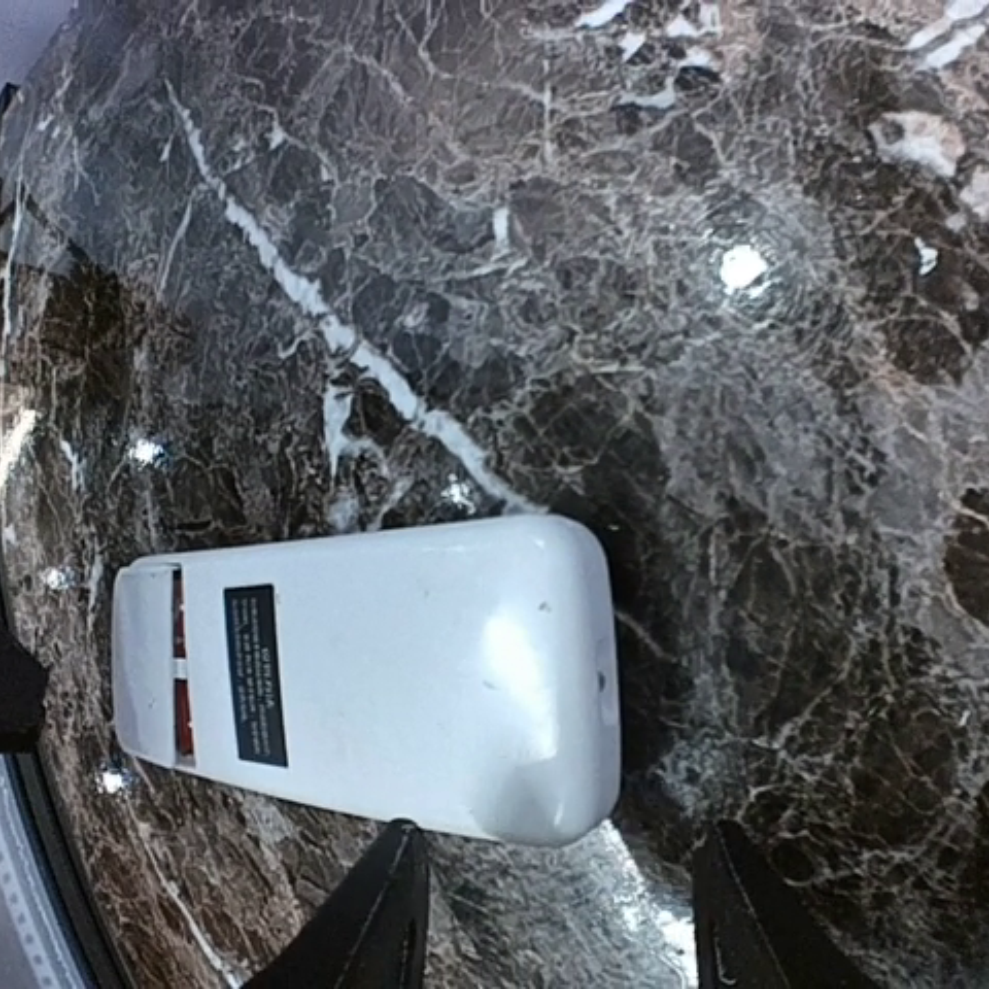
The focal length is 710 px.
| side shift to align with the black printed label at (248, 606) | Left: 65 mm. |
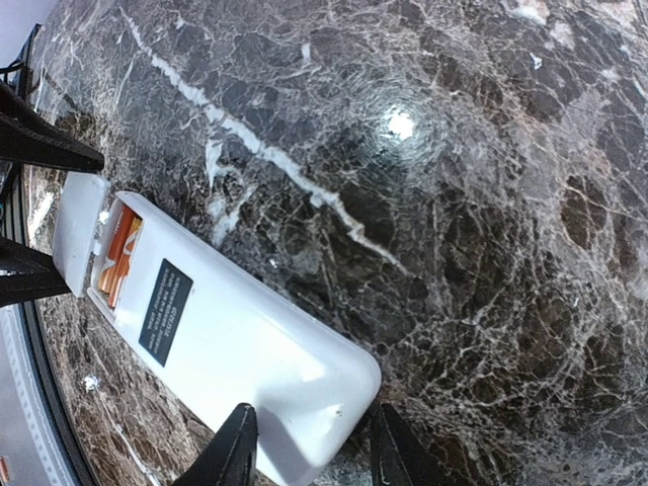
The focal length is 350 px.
| side shift to align with the dark label | Left: 50 mm. |
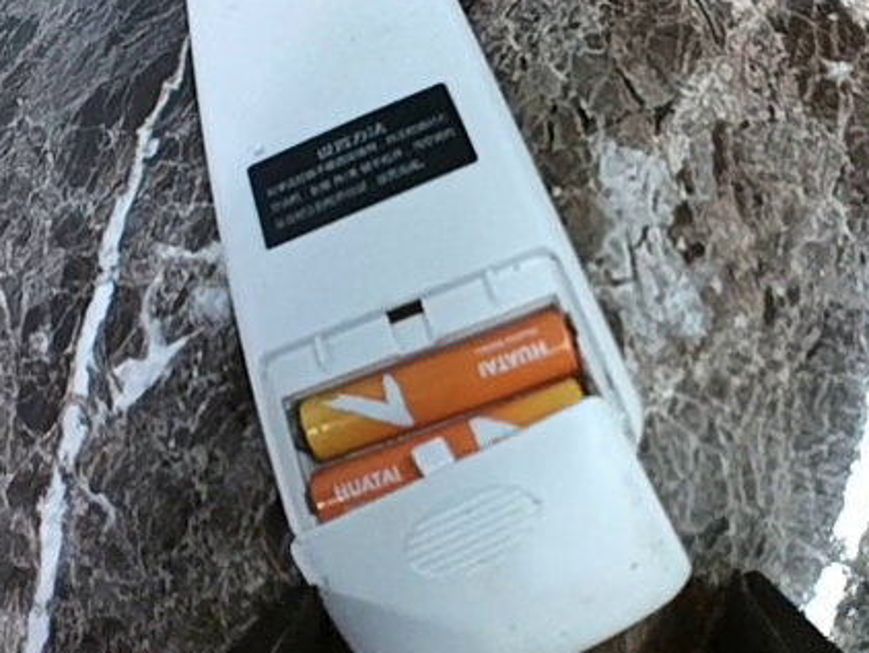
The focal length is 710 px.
| side shift to align with the dark label | Left: 21 mm. |
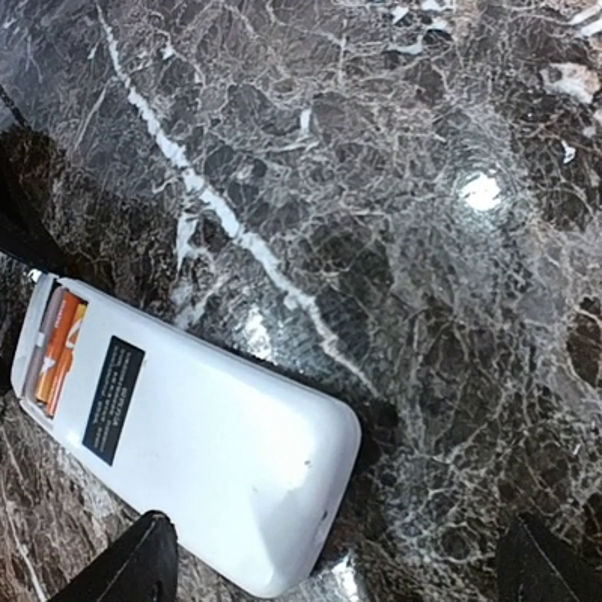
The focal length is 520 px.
| side shift to align with the dark label | Left: 65 mm. |
